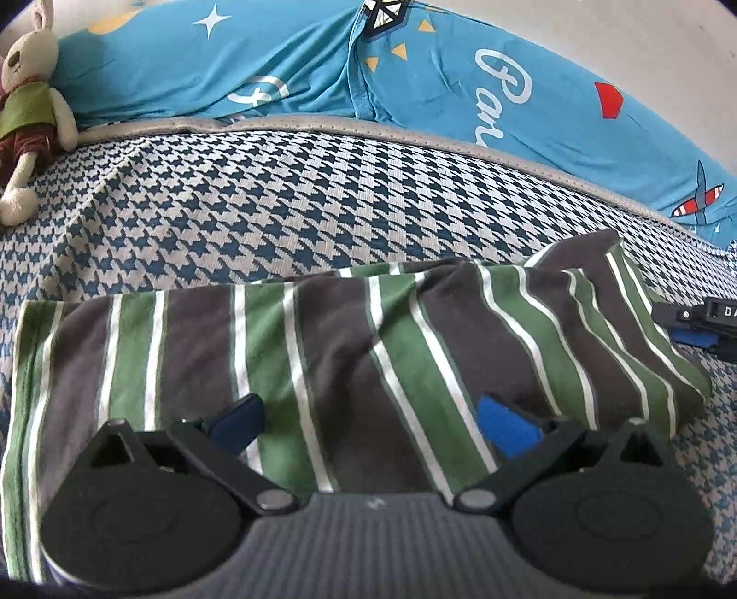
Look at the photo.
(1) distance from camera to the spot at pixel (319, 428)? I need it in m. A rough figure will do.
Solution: Roughly 0.14 m
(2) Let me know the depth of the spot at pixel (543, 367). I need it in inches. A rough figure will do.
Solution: Roughly 6 in
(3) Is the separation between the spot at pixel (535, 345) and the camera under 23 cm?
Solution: Yes
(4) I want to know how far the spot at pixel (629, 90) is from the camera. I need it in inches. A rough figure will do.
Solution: Roughly 14 in
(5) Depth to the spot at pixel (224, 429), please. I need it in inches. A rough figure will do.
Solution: Roughly 4 in
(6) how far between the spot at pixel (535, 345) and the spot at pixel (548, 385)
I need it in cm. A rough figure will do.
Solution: Roughly 2 cm
